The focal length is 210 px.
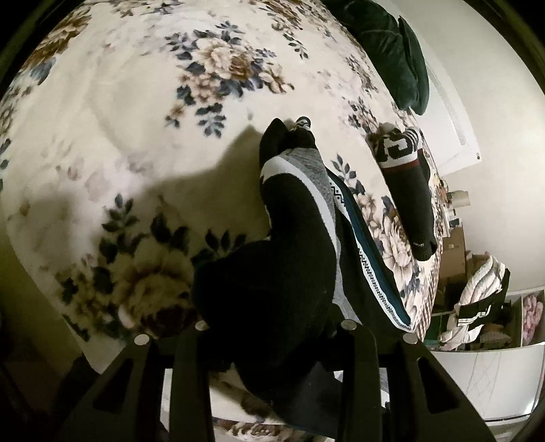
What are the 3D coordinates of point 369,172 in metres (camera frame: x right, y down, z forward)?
(0.182, -0.109, 0.359)

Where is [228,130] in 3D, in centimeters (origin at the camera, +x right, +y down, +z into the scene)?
(-4.9, -10.4, 19.7)

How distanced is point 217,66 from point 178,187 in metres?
0.168

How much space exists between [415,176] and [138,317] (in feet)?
1.681

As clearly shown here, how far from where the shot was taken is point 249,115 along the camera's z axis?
0.703 ft

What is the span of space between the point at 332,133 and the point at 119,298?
0.364 metres

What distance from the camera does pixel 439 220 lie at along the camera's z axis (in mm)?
819

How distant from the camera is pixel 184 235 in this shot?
183 millimetres

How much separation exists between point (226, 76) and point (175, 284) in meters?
0.244

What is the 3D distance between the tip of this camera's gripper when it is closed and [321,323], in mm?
53

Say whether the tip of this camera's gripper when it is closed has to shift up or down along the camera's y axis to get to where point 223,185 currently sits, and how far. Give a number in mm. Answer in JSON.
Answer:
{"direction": "up", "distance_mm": 77}

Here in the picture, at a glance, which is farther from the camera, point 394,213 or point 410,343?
point 394,213

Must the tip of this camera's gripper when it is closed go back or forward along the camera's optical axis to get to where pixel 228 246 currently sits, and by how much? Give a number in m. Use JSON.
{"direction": "forward", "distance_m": 0.067}

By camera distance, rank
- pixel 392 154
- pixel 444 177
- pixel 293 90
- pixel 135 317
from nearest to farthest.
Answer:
pixel 135 317
pixel 293 90
pixel 392 154
pixel 444 177

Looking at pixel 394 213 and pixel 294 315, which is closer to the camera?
pixel 294 315

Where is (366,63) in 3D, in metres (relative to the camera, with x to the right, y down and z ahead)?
(0.409, -0.741, 0.630)

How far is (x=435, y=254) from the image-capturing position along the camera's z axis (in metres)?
0.609

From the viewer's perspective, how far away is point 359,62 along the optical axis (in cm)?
55.6

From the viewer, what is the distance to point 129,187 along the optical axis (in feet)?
0.516

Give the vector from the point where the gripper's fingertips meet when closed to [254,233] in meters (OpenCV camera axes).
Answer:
(-0.021, -0.031, 0.078)

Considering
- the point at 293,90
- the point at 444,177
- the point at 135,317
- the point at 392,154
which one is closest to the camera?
the point at 135,317

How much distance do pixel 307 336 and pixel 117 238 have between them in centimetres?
17.4

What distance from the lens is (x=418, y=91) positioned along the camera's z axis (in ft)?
2.433

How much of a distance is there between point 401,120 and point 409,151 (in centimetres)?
57.8

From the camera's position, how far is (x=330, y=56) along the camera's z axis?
1.295 ft

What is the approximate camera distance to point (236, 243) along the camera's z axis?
0.659 ft

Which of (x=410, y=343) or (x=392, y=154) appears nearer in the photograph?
(x=410, y=343)
